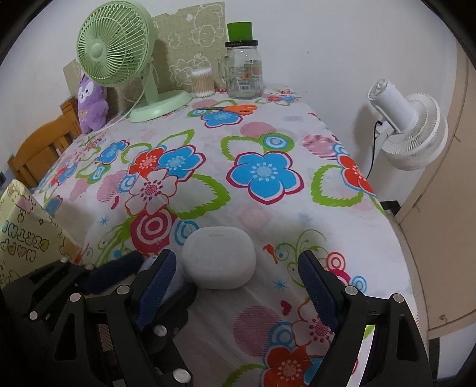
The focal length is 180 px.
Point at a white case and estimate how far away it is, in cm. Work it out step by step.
Position in the image: (219, 257)
Endpoints: (180, 258), (256, 258)
Size in the image = 256 - 180 = 76 px
True size ≈ 5.2 cm
Depth = focal length · true size / size in the image = 180 · 5.2 / 76 = 12.3 cm
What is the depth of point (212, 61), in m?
0.396
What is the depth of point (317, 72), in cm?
40.5
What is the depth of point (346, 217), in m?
0.148
